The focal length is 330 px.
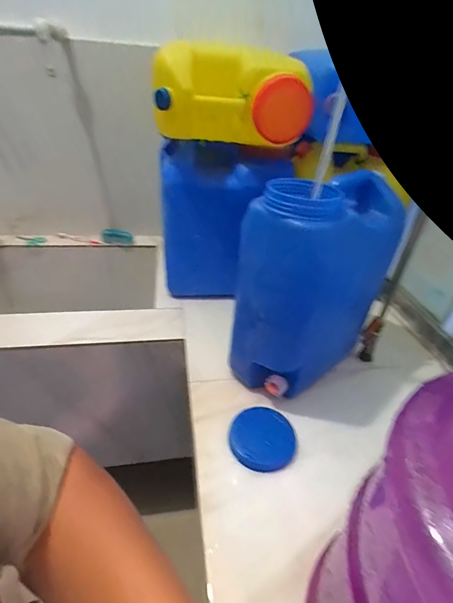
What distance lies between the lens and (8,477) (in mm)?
227

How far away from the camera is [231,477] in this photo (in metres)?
0.550

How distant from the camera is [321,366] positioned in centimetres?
67.8

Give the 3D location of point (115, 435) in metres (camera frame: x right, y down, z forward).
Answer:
(-0.320, 0.389, 0.966)

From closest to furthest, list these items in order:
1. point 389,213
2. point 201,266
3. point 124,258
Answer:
1. point 389,213
2. point 201,266
3. point 124,258

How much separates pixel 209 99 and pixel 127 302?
29.78 inches

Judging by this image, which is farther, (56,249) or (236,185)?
(56,249)

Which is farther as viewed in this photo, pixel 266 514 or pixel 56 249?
pixel 56 249

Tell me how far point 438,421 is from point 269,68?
767 millimetres

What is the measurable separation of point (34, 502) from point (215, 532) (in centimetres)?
33.4

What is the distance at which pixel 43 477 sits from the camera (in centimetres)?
25.5

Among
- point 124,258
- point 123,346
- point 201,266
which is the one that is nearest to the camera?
point 123,346

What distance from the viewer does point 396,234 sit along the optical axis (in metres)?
0.606

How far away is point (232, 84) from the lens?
715 mm

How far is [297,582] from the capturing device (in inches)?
17.32

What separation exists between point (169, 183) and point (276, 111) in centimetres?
29.9

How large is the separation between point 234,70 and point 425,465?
76.4 centimetres

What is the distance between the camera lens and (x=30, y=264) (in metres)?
1.148

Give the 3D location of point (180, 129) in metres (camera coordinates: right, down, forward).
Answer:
(-0.103, -0.382, 0.744)

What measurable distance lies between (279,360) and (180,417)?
50.9 cm

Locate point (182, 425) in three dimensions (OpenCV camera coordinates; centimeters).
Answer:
(-13.5, 38.2, 102.9)

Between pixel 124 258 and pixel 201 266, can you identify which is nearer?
pixel 201 266

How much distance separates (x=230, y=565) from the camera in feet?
1.505
